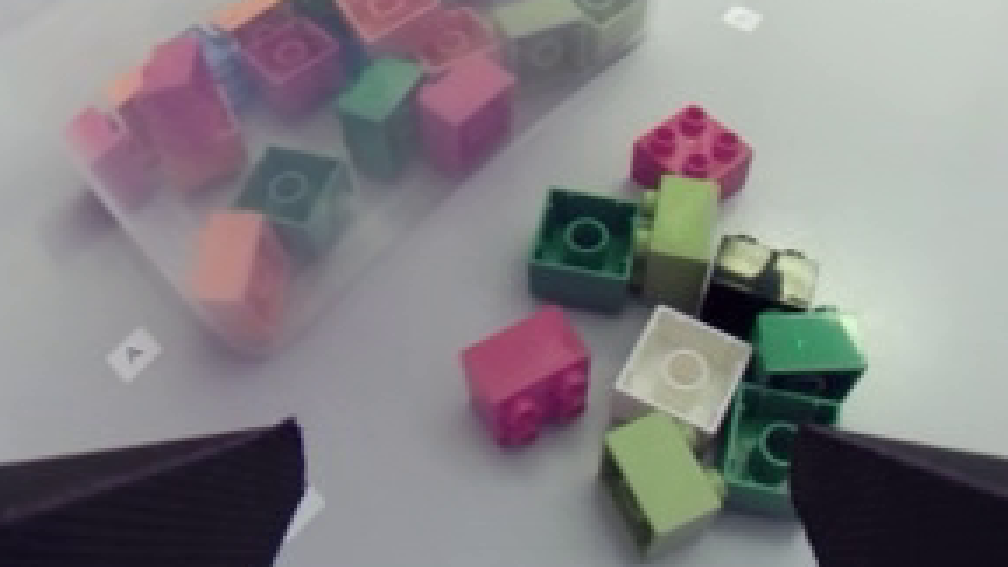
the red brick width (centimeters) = 3.5
